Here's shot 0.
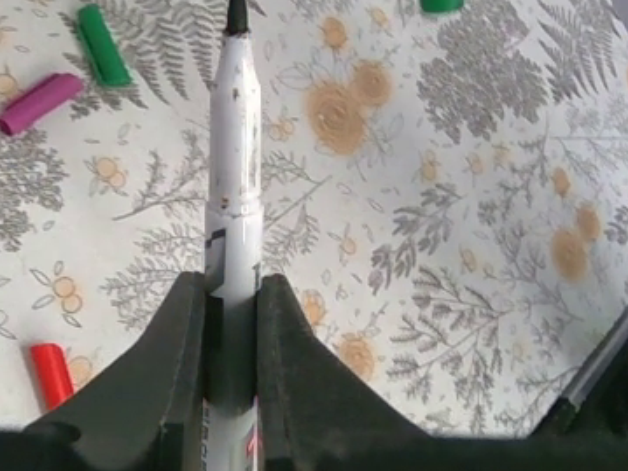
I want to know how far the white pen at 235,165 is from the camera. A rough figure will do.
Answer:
Depth: 12 cm.
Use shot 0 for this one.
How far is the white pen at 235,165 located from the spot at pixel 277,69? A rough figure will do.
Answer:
Roughly 32 cm.
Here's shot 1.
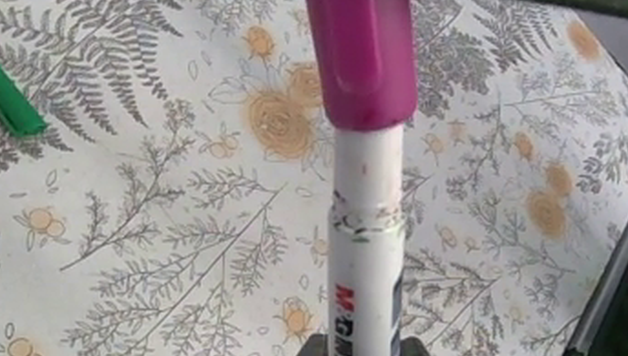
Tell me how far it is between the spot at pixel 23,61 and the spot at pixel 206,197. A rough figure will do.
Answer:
Close to 11 cm.
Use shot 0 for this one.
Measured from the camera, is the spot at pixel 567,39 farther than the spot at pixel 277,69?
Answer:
Yes.
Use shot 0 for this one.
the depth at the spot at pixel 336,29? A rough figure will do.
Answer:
47 cm or so.
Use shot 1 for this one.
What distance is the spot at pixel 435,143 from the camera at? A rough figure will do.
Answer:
Roughly 53 cm.
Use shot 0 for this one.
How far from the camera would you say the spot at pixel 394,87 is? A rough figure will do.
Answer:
The depth is 49 cm.
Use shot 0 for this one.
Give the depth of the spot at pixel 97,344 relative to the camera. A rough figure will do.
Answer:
Estimated at 33 cm.
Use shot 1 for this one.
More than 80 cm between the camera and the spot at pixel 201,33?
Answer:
No.
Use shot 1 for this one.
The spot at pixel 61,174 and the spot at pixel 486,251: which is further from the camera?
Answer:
Probably the spot at pixel 486,251.
